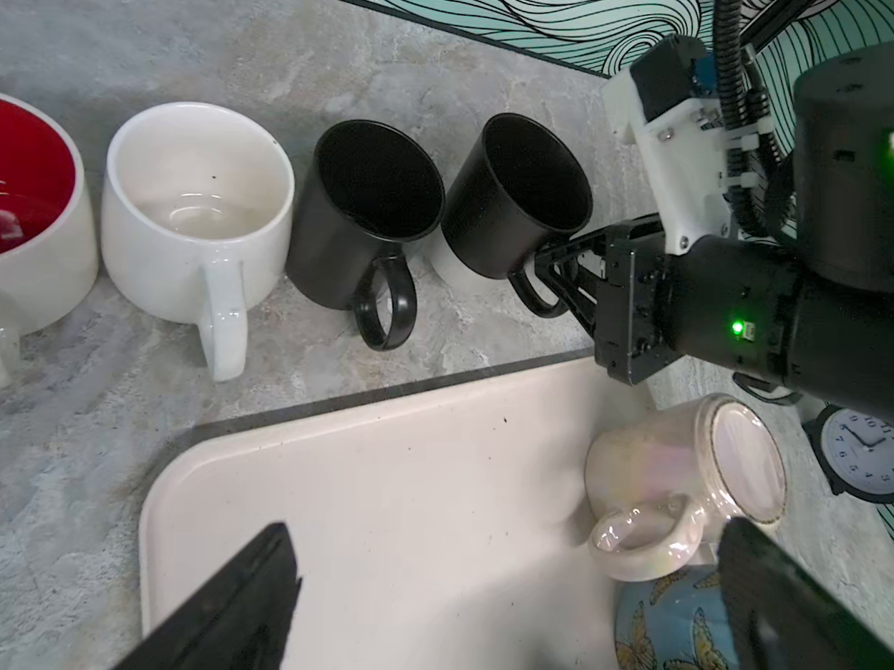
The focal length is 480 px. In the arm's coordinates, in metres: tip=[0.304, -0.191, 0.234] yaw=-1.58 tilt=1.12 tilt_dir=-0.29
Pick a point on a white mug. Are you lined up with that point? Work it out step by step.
White mug: at (192, 210)
Where the gripper would land if lowered straight down: (292, 588)
Error right in the picture ≈ -0.106 m
Error up in the picture ≈ 0.194 m
Picture right, in the arm's axes = (cos(yaw), sin(yaw)) = (cos(-1.58), sin(-1.58)) = (-0.009, -1.000)
Picture up, in the arm's axes = (-sin(yaw), cos(yaw)) = (1.000, -0.009)
Move = error right × picture right + error up × picture up = -0.106 × (-0.009, -1.000) + 0.194 × (1.000, -0.009) = (0.195, 0.104) m
Target = tip + move = (0.304, -0.191) + (0.195, 0.104) = (0.499, -0.087) m
Distance to move = √(0.195² + 0.104²) = 0.221 m
Lined up (within 0.02 m)? 0.221 ≥ 0.02, so no
